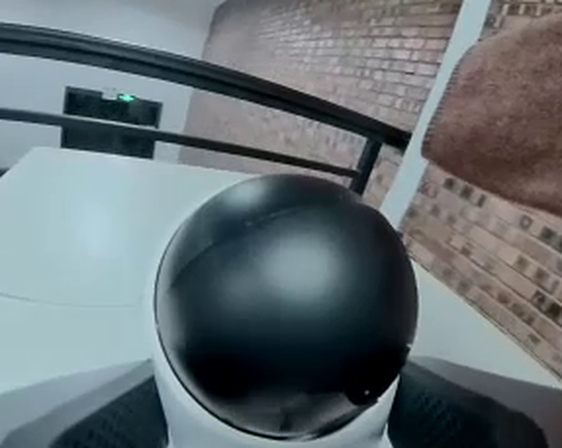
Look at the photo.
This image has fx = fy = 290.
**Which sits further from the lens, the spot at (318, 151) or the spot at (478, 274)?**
the spot at (318, 151)

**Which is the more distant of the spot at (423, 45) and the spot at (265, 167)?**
the spot at (265, 167)

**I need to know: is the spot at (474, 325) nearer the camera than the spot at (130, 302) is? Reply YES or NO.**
NO

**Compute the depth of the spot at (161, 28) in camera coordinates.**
about 459.2 centimetres

